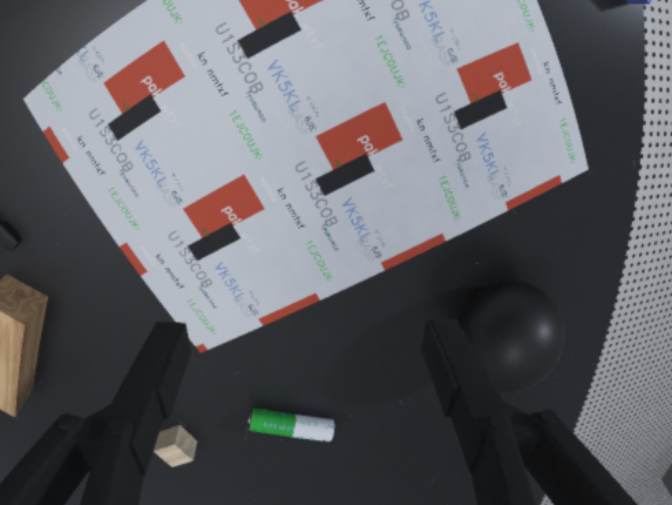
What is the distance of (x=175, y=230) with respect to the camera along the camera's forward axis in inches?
9.93

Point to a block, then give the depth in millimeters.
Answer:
[175,446], 306 millimeters

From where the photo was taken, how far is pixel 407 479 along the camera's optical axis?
0.38m

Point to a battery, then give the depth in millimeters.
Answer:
(290,425), 312 millimeters

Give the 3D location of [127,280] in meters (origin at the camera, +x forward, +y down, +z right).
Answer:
(0.264, 0.018, -0.138)

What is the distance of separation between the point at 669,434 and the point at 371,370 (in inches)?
103.35

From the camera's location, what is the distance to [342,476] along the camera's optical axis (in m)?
0.37

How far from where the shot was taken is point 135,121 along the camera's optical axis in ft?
0.72

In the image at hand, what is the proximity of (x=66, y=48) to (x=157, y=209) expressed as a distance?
4.47 inches

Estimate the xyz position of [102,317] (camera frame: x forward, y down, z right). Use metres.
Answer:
(0.276, 0.046, -0.165)

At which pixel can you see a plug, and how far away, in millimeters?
[3, 231], 230 millimeters

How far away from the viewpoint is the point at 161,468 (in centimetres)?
35.4

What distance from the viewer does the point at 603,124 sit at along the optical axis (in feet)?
0.80

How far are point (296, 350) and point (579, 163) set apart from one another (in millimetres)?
232

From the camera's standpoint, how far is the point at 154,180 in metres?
0.24

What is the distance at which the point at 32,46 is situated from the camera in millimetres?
192

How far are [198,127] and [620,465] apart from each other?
269.1 centimetres
